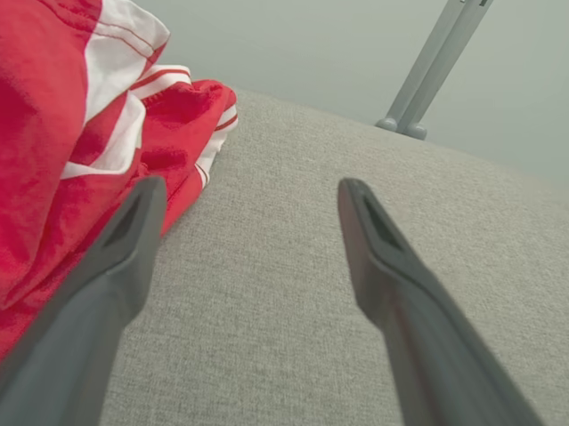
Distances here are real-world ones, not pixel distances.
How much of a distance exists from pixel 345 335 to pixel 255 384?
2.20 inches

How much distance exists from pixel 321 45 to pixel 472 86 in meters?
0.280

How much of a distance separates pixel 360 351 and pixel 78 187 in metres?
0.152

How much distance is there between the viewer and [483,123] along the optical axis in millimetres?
821

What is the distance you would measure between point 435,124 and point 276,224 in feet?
2.090

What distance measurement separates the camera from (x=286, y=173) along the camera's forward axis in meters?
0.307

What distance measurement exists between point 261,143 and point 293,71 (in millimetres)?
421

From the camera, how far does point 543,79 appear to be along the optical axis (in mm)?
768

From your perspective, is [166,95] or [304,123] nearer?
[166,95]

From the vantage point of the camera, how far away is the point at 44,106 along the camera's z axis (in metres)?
0.119

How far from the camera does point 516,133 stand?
33.22 inches

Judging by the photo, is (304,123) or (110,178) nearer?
(110,178)

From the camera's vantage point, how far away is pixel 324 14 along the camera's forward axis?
64.3 cm

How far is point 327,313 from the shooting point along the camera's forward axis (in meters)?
0.232

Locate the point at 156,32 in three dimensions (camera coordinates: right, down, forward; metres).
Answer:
(-0.055, -0.079, 0.177)

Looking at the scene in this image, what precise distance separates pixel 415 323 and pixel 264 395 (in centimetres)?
13.1

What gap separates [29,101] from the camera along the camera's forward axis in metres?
0.117

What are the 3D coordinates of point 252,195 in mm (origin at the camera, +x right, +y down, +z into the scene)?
(-20, -12, 277)

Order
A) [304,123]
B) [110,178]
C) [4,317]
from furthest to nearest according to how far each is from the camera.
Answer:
[304,123], [110,178], [4,317]

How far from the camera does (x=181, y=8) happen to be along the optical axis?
601 millimetres

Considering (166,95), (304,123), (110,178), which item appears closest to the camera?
(110,178)

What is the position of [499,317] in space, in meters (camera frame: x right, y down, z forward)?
(0.125, 0.060, 0.273)

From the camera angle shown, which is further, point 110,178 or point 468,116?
point 468,116
